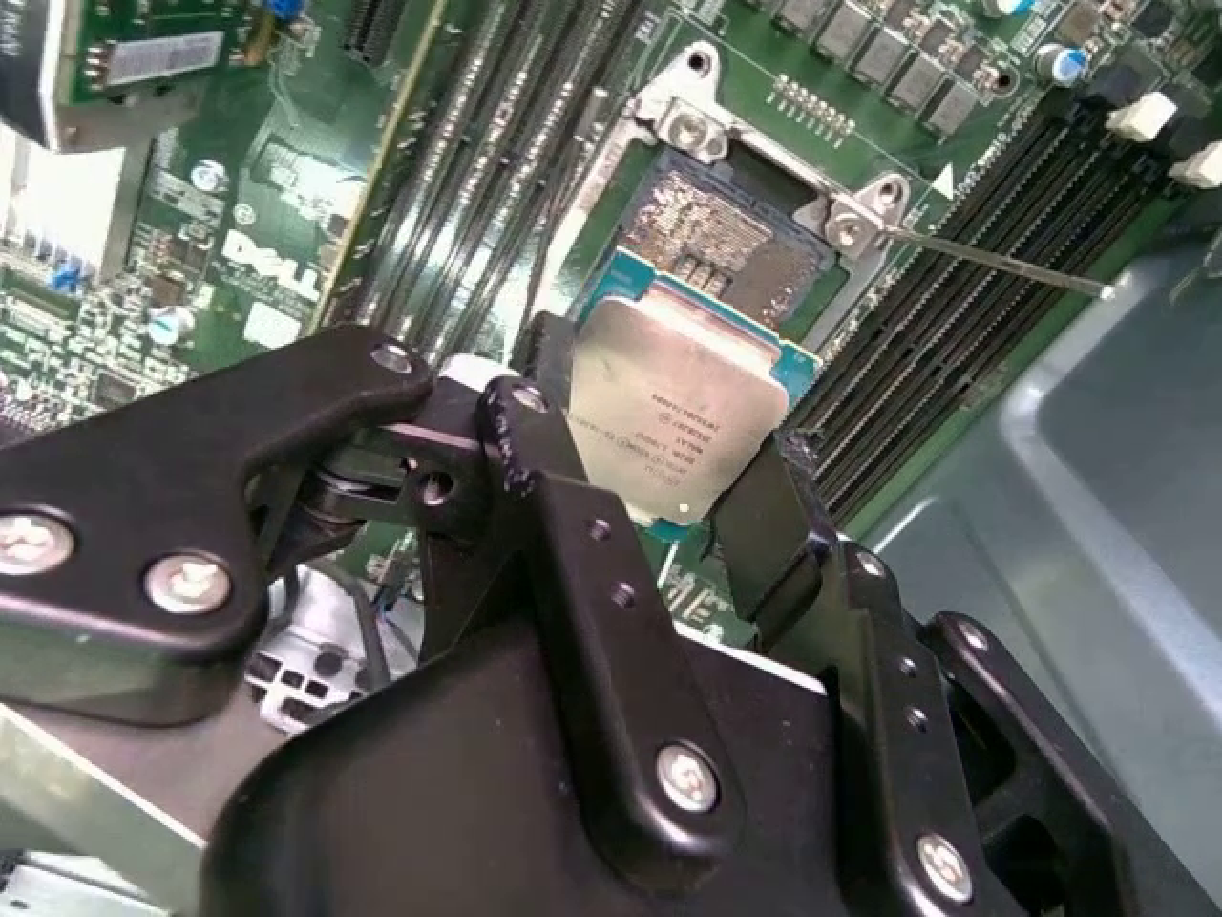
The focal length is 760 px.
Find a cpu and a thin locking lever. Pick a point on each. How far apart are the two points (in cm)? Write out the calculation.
Cpu: at (678, 402), depth ≈ 14.5 cm
Thin locking lever: at (993, 258), depth ≈ 14.4 cm
Offset across the image ≈ 6.7 cm
Depth offset = 14.5 − 14.4 = 0.1 cm
Straight-line distance = √(offset across the image² + depth offset²) = √(6.7² + 0.1²) = 6.7 cm
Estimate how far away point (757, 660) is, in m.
0.092
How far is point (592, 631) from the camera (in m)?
0.071
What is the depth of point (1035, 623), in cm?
16.9
